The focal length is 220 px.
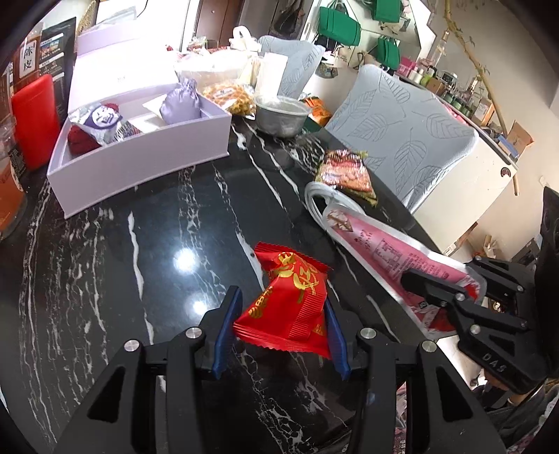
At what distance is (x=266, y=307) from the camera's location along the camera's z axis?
0.09 meters

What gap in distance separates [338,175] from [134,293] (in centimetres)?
23.0

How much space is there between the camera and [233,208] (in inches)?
8.17

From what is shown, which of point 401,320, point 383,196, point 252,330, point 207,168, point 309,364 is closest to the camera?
point 252,330

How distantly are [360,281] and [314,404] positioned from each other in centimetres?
11.8

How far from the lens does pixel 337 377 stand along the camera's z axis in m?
0.13

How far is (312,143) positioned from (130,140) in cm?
28.6

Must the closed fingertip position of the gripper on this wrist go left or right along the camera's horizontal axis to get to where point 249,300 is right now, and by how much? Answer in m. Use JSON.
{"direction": "left", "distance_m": 0.021}

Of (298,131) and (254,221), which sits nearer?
(254,221)

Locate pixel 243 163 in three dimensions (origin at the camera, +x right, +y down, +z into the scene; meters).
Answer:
(-0.044, -0.093, 0.259)

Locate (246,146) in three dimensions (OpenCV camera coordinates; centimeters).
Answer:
(-4.6, -12.9, 28.7)

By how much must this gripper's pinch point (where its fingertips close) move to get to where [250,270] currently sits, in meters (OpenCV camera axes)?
(-0.022, -0.008, 0.040)

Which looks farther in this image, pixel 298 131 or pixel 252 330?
pixel 298 131

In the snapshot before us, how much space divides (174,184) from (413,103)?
65.5 centimetres

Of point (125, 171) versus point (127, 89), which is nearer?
point (125, 171)

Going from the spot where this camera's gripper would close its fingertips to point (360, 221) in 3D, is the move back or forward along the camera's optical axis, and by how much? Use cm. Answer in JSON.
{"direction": "forward", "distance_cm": 3.0}

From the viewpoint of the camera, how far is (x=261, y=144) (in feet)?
0.98

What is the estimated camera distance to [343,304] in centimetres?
17.1

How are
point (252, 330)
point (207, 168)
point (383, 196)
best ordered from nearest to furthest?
point (252, 330), point (207, 168), point (383, 196)

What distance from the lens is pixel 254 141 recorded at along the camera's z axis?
0.30 m

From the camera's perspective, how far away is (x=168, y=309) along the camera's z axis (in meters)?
0.13

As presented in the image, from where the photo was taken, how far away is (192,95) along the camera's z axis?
24.1 cm

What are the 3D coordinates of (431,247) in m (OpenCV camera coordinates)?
(0.225, 0.016, 0.257)

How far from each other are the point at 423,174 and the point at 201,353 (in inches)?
22.91

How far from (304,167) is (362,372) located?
266mm

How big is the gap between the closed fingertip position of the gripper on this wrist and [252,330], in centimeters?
4.0

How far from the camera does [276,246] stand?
4.90 inches
